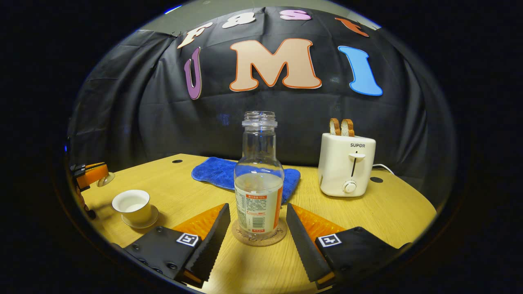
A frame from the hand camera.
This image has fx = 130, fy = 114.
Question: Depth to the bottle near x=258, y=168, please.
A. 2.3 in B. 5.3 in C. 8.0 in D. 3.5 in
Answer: B

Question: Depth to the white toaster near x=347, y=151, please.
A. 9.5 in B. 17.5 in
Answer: A

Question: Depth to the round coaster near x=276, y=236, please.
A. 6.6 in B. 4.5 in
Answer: A

